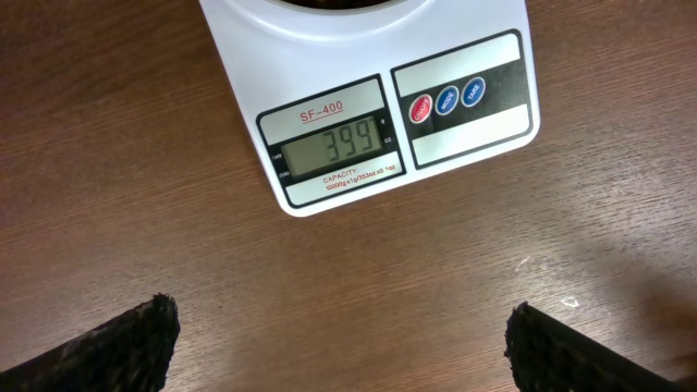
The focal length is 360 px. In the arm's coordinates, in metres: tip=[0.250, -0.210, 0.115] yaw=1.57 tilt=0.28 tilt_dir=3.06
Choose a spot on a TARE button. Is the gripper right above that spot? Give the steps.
TARE button: at (419, 110)
Going straight down, the gripper lands at: (343, 215)
Offset right in the picture ≈ 0.040 m
Offset up in the picture ≈ 0.062 m
Picture right, in the arm's axes = (cos(yaw), sin(yaw)) = (cos(1.57), sin(1.57)) = (0.001, 1.000)
Picture up, in the arm's axes = (-sin(yaw), cos(yaw)) = (-1.000, 0.001)
Move = offset right × picture right + offset up × picture up = 0.040 × (0.001, 1.000) + 0.062 × (-1.000, 0.001) = (-0.062, 0.040) m
Goal = tip + move = (0.250, -0.210) + (-0.062, 0.040) = (0.188, -0.170) m
Length of the move = √((-0.062)² + 0.040²) = 0.074 m
Lined up (within 0.02 m)? 0.074 ≥ 0.02, so no
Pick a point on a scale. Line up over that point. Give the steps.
Scale: at (386, 88)
Going straight down, the gripper lands at: (343, 215)
Offset right in the picture ≈ 0.021 m
Offset up in the picture ≈ 0.072 m
Picture right, in the arm's axes = (cos(yaw), sin(yaw)) = (cos(1.57), sin(1.57)) = (0.001, 1.000)
Picture up, in the arm's axes = (-sin(yaw), cos(yaw)) = (-1.000, 0.001)
Move = offset right × picture right + offset up × picture up = 0.021 × (0.001, 1.000) + 0.072 × (-1.000, 0.001) = (-0.072, 0.021) m
Goal = tip + move = (0.250, -0.210) + (-0.072, 0.021) = (0.178, -0.189) m
Length of the move = √((-0.072)² + 0.021²) = 0.075 m
Lined up before the move (within 0.02 m)? 0.075 ≥ 0.02, so no
